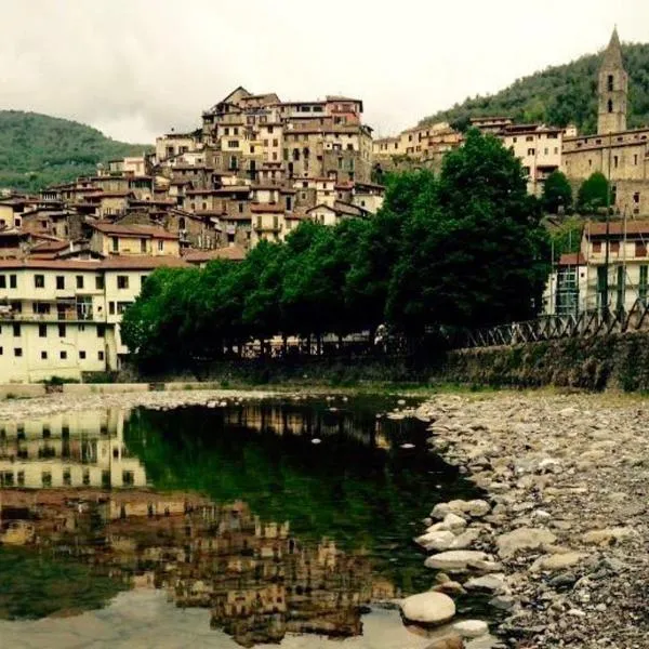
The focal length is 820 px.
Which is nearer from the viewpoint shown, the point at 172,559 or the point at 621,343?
the point at 172,559

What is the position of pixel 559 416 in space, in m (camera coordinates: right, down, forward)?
(8.38, 3.30, 29.06)

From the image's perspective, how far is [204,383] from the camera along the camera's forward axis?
243 feet

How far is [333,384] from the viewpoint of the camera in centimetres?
6581

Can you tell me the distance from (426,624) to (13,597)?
6706mm

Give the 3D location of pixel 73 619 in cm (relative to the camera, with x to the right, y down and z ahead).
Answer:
(-373, 437, 1210)

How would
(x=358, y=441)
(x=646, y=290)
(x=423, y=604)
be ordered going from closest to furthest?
(x=423, y=604), (x=358, y=441), (x=646, y=290)

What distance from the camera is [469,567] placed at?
13414mm

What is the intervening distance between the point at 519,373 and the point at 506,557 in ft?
107

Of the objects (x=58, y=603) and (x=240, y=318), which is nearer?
(x=58, y=603)

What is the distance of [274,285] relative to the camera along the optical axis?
72.1m

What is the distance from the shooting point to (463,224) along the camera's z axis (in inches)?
1993

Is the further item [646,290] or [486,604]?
[646,290]

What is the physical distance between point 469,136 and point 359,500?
134 feet

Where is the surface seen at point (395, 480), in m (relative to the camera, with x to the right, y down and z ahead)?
(1.94, 4.29, 22.39)

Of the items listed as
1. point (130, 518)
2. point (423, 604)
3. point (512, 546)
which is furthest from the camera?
point (130, 518)

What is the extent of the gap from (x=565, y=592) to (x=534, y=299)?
4588 cm

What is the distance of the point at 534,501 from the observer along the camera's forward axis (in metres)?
16.9

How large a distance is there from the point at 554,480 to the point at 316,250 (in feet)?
167

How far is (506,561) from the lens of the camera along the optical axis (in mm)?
13297

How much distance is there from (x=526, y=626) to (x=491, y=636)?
464 mm

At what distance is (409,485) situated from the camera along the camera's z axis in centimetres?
2156

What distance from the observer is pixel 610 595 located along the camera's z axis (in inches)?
408
